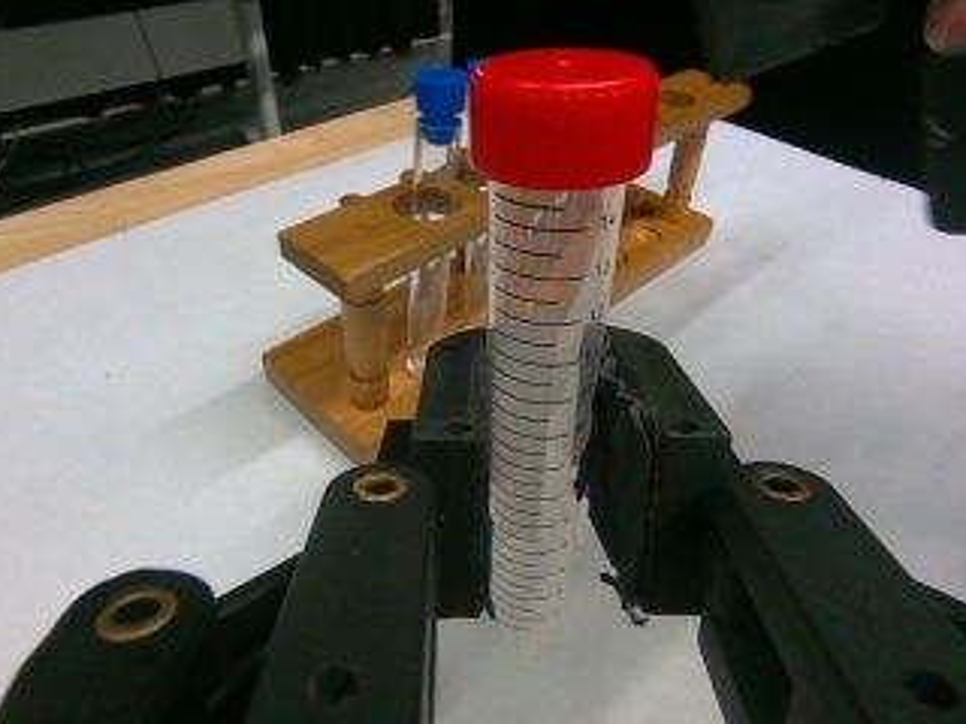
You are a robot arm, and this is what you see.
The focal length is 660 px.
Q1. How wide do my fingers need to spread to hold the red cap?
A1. 1.8cm

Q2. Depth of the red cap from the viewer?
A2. 5.9cm

